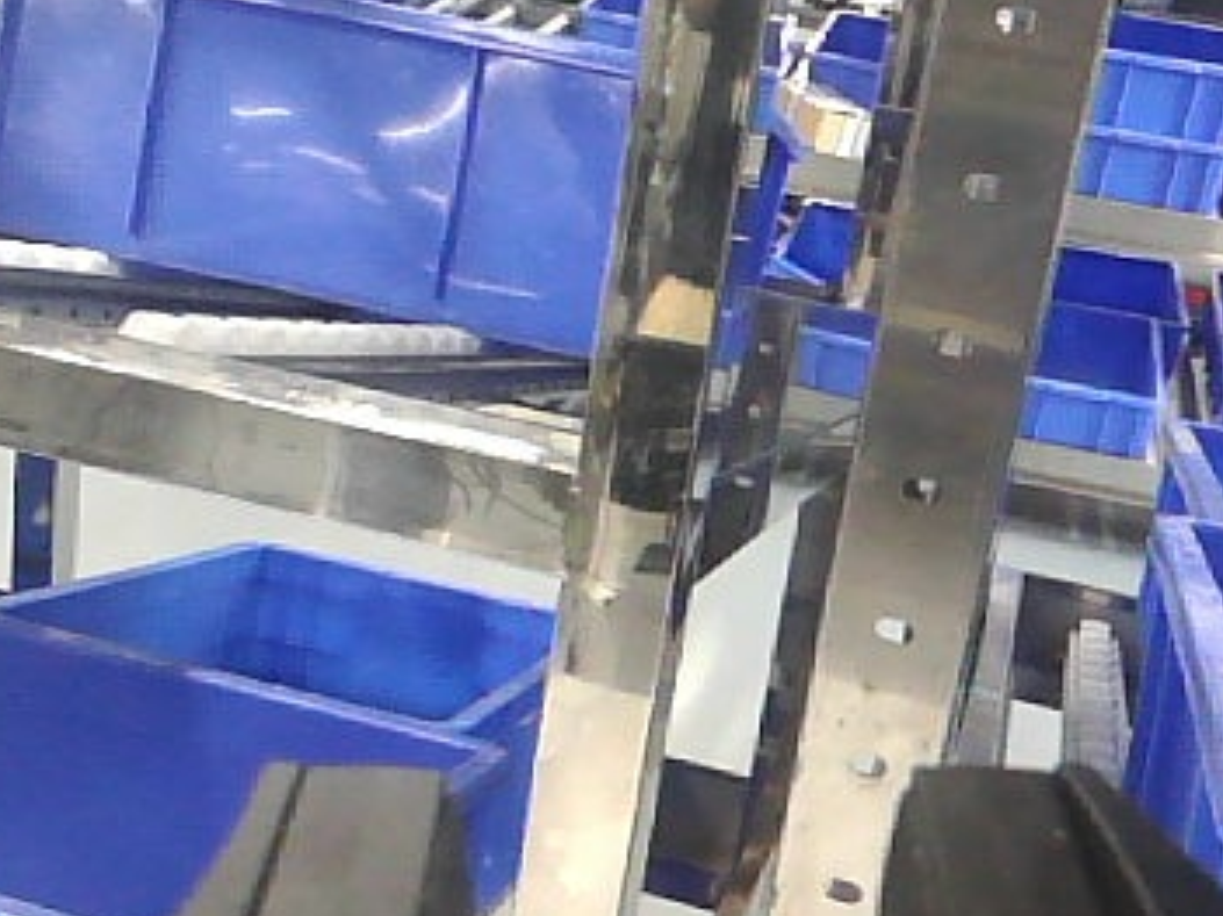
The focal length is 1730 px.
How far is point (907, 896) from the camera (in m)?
0.113
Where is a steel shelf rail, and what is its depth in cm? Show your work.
Pixel: (447, 475)
Endpoints: (46, 455), (73, 329)
Size in the image = sqrt((73 - 46)^2 + (455 - 329)^2) = 129 px
Real size: about 4.5 cm
Depth = focal length * real size / size in the image = 1730 * 4.5 / 129 = 60.3 cm
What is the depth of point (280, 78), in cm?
97.1
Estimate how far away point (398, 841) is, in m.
0.113
